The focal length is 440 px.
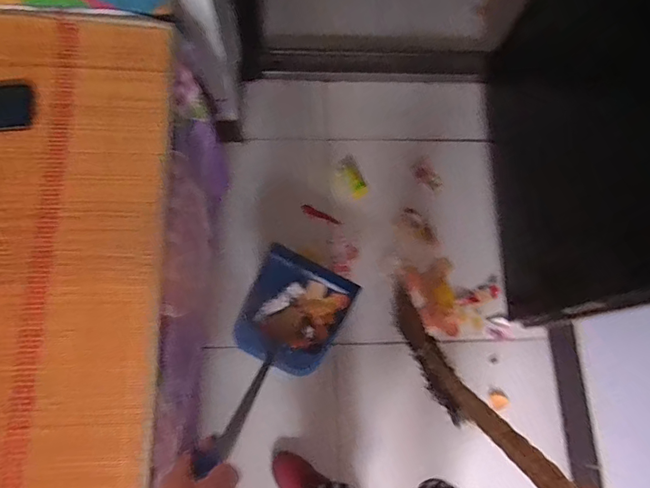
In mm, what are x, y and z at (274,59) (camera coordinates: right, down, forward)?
(-153, -561, 1351)

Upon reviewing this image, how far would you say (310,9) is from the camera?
1.728 m

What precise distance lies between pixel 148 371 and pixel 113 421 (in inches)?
3.01

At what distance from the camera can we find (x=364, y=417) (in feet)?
3.791

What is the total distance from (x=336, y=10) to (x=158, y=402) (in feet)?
5.228

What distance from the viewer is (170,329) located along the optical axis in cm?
69.7

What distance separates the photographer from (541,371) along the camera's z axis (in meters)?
1.198

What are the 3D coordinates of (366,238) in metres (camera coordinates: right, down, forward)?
(0.120, -0.017, 1.284)

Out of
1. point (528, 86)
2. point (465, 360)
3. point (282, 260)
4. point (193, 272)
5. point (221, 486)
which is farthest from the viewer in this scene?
point (528, 86)

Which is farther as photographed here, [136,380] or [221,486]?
[136,380]

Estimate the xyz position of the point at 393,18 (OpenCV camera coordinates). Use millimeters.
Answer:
(260, -861, 1691)

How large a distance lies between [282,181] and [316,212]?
134mm

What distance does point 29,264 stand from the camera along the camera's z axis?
66.8 centimetres

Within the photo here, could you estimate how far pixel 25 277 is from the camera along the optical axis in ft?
2.162

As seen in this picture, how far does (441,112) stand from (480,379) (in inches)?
30.77

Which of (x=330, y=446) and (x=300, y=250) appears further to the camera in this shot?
(x=300, y=250)

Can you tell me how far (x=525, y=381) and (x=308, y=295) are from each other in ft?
2.102

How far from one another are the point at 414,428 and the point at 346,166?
2.419 feet

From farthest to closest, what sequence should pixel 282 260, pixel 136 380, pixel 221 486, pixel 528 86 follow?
pixel 528 86
pixel 282 260
pixel 136 380
pixel 221 486

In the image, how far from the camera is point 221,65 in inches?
39.79

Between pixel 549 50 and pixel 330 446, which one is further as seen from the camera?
pixel 549 50

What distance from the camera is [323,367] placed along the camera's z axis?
1205 millimetres

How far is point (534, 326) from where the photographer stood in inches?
47.97
